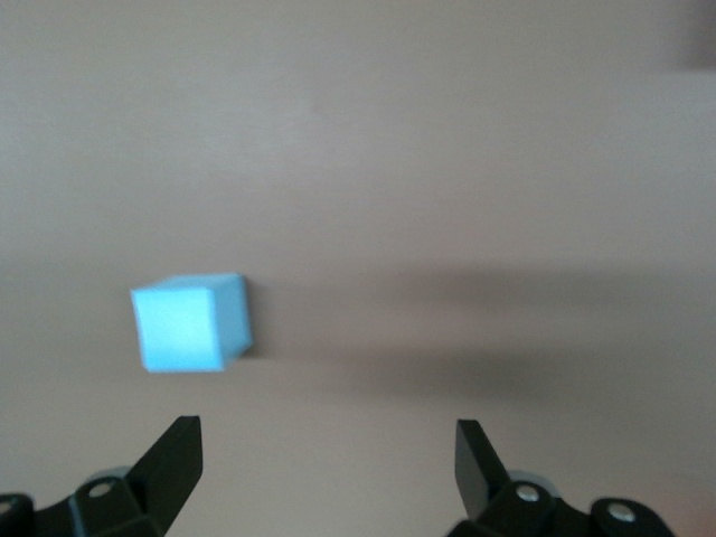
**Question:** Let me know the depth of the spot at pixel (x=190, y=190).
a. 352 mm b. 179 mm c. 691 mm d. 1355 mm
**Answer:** a. 352 mm

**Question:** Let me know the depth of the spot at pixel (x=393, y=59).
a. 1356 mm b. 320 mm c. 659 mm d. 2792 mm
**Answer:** b. 320 mm

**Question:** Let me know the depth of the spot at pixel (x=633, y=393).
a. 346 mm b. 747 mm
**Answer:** a. 346 mm

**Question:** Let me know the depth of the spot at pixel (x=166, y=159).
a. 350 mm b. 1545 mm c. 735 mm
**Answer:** a. 350 mm

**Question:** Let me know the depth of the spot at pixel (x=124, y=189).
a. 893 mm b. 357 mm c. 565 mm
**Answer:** b. 357 mm

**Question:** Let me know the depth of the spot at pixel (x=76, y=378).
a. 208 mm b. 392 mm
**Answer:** b. 392 mm

